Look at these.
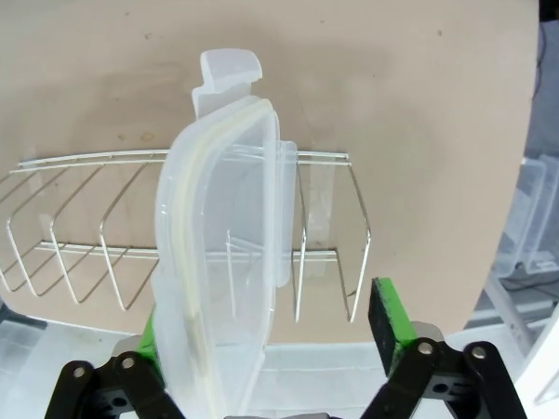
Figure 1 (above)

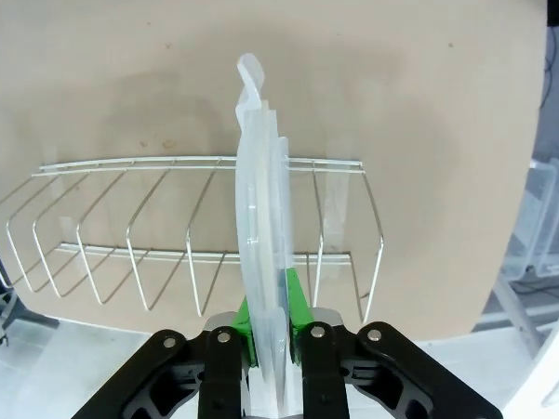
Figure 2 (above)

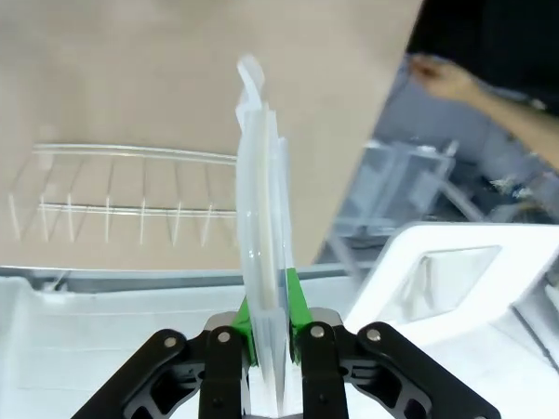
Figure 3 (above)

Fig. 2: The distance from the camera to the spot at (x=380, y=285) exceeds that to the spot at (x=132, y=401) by 22 cm.
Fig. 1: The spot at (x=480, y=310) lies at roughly 153 cm from the camera.
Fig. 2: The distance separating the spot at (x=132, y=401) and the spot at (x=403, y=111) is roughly 24 cm.
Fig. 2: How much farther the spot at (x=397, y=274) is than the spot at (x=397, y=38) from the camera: 9 cm.
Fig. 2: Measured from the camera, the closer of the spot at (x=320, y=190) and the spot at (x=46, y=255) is the spot at (x=320, y=190).
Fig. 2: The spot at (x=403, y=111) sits 23 cm from the camera.
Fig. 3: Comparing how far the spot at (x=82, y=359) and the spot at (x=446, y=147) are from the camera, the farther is the spot at (x=446, y=147).
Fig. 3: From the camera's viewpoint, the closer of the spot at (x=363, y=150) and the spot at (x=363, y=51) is the spot at (x=363, y=51).
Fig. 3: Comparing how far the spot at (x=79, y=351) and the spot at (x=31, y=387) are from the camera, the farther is the spot at (x=79, y=351).
